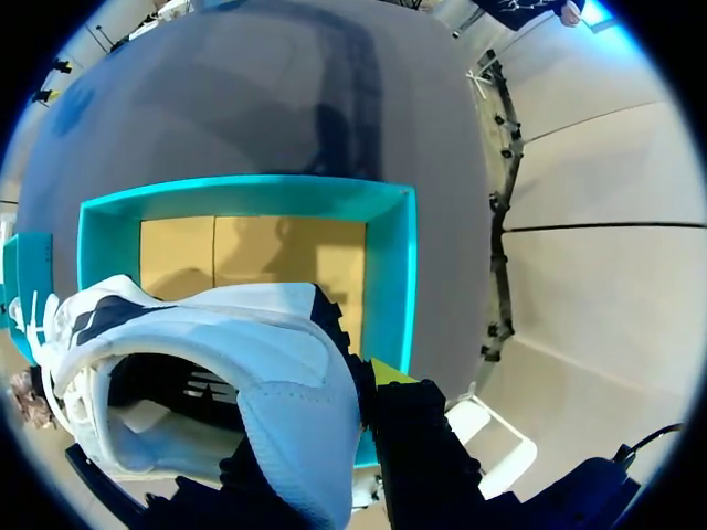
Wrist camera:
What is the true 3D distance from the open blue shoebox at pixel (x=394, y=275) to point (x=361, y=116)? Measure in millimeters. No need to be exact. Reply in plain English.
The 3D distance between the open blue shoebox at pixel (x=394, y=275) and point (x=361, y=116) comes to 267 millimetres.
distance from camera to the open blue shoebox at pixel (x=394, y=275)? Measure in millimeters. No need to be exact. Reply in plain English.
Measured from the camera, the open blue shoebox at pixel (x=394, y=275) is 216 millimetres away.
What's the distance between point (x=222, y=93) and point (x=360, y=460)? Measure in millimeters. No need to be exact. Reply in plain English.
Going straight from point (x=222, y=93) to point (x=360, y=460) covers 571 millimetres.
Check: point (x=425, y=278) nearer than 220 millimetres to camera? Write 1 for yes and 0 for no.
0
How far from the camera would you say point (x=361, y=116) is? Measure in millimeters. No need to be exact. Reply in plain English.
Looking through the camera, point (x=361, y=116) is about 312 millimetres away.
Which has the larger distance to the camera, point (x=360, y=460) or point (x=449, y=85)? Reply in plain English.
Between point (x=360, y=460) and point (x=449, y=85), the one lying at greater depth is point (x=449, y=85).
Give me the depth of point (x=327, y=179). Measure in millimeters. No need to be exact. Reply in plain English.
The camera sees point (x=327, y=179) at a depth of 171 millimetres.
